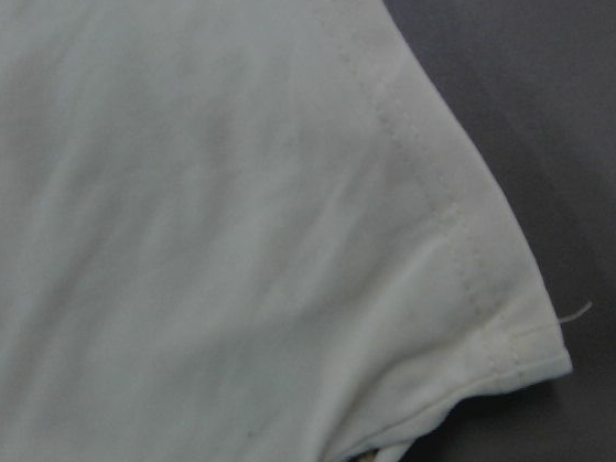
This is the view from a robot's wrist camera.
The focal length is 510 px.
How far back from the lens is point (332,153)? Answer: 14.8 centimeters
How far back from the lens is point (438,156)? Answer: 14.3 centimeters
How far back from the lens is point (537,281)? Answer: 13.3 centimeters
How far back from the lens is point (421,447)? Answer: 14.6 centimeters
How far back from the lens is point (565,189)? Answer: 14.1 centimeters
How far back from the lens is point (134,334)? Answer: 15.7 centimeters
